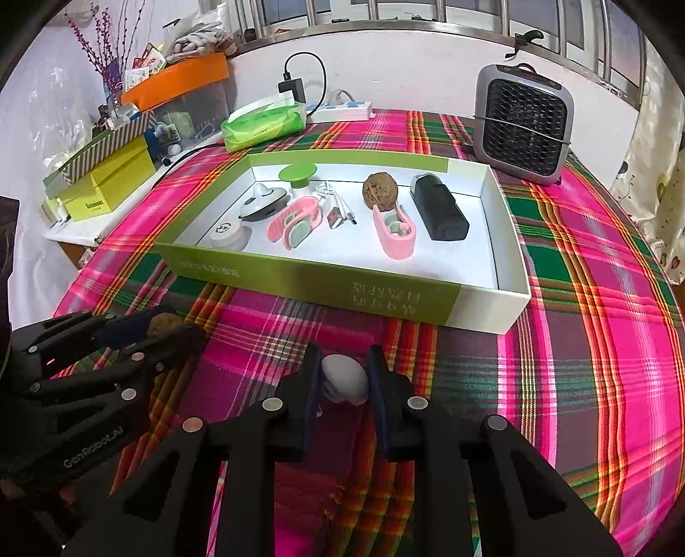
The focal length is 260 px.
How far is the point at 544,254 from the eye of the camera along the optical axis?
162 millimetres

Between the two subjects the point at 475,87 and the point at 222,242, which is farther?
the point at 475,87

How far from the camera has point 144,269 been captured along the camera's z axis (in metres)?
0.200

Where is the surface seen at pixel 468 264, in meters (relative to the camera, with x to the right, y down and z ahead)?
(0.085, -0.015, 0.161)

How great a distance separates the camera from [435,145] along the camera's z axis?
12.05 inches

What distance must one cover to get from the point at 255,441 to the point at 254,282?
0.107 metres

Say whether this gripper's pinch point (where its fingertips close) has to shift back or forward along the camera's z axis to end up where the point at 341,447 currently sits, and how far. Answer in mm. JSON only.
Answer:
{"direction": "back", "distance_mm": 27}

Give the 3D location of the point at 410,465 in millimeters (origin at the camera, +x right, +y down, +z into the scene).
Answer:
(30, 78, 93)

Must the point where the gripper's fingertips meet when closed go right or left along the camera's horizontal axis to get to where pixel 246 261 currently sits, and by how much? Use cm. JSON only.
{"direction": "left", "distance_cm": 5.3}

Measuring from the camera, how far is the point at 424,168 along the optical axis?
20.6 centimetres

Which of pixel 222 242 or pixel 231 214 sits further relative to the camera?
pixel 231 214

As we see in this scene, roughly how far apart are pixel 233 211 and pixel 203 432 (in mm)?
214

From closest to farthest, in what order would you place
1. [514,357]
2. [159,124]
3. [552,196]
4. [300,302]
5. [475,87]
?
[514,357] < [300,302] < [552,196] < [475,87] < [159,124]

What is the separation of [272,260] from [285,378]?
0.205 feet

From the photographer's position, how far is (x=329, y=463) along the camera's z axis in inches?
3.84

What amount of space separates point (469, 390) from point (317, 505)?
90 mm

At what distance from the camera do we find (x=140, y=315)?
0.128 metres

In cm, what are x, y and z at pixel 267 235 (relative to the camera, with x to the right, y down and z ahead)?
(-5.4, -3.8, 18.4)

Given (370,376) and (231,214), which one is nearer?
(370,376)

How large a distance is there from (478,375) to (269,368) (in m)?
0.109

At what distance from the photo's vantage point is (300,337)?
142 millimetres

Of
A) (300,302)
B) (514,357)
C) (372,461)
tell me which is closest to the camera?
(372,461)

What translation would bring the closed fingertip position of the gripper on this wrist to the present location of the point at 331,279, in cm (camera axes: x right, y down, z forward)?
(-0.6, -4.0, 0.1)

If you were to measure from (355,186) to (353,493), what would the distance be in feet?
0.763

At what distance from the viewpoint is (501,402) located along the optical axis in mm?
104

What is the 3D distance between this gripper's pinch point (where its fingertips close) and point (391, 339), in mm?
28

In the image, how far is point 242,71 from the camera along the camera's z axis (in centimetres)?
46.4
